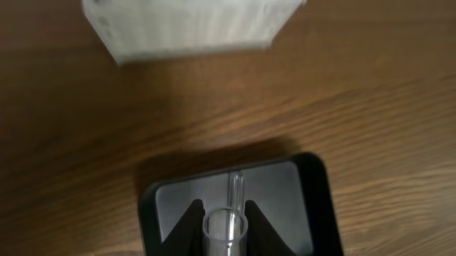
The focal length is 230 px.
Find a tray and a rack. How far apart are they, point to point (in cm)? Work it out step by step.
Tray: at (313, 206), depth: about 25.2 cm
Rack: at (192, 28), depth: about 23.1 cm
Gap in the image plane: about 22.7 cm
Depth gap = 25.2 - 23.1 = 2.1 cm
Straight-line distance = sqrt(gap in the image plane^2 + depth gap^2) = sqrt(22.7^2 + 2.1^2) = 22.8 cm
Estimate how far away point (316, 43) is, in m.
0.306
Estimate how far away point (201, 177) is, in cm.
24.9
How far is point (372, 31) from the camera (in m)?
0.326
